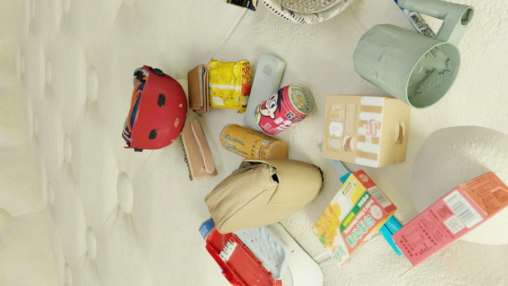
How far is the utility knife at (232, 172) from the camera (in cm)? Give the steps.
Opposite edges: (237, 168), (210, 219)
True span across the view ≈ 13.3 cm
Span in the image = √((237 - 210)² + (219 - 168)²) = 58 px
Focal length ≈ 360 px
Depth = focal length × true span / span in the image = 360 × 13.3 / 58 = 82.6 cm
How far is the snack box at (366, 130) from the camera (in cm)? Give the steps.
Opposite edges: (323, 129), (408, 129)
True span across the view ≈ 12.3 cm
Span in the image = 408 - 323 = 85 px
Depth = focal length × true span / span in the image = 360 × 12.3 / 85 = 52.1 cm
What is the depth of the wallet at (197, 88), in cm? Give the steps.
Opposite edges: (197, 65), (199, 113)
True span across the view ≈ 11.2 cm
Span in the image = √((199 - 197)² + (113 - 65)²) = 48 px
Depth = focal length × true span / span in the image = 360 × 11.2 / 48 = 84.0 cm
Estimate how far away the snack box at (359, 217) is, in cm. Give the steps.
Opposite edges: (378, 187), (322, 245)
True span across the view ≈ 12.5 cm
Span in the image = √((378 - 322)² + (245 - 187)²) = 81 px
Depth = focal length × true span / span in the image = 360 × 12.5 / 81 = 55.6 cm
